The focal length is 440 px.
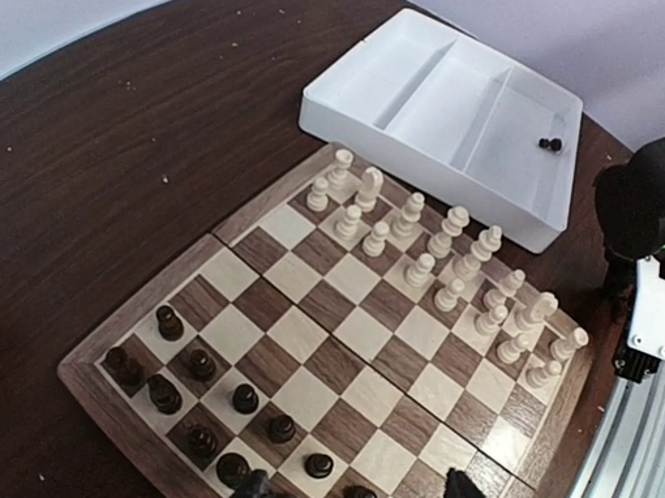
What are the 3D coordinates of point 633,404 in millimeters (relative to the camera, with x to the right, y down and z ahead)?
(266, 137, 309)

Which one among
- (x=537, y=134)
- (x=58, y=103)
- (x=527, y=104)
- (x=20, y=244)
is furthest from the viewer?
(x=527, y=104)

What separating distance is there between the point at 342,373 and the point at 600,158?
1.524ft

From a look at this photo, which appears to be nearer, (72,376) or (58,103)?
(72,376)

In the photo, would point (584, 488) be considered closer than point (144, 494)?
No

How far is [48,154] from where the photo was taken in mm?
350

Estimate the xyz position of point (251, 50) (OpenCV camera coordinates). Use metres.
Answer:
(-0.098, -0.236, 0.480)

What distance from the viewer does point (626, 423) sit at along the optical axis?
0.299 m

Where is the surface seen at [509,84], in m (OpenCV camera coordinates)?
(0.234, -0.223, 0.529)

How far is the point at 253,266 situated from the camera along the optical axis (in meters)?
0.296

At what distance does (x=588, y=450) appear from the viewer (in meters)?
0.282

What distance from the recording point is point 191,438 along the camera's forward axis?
0.731 ft

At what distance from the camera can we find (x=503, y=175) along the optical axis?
1.410 feet

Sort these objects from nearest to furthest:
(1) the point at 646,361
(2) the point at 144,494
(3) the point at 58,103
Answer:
(2) the point at 144,494 < (1) the point at 646,361 < (3) the point at 58,103

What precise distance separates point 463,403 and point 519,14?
0.616 meters

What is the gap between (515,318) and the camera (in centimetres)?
31.0

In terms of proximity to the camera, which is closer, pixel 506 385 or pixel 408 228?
pixel 506 385

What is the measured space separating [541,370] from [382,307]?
126mm

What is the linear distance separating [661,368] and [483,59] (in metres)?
0.433

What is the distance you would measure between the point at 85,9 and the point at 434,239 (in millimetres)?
527

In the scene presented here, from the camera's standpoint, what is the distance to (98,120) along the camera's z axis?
381mm

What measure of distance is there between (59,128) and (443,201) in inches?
15.03

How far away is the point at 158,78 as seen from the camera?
0.427 metres
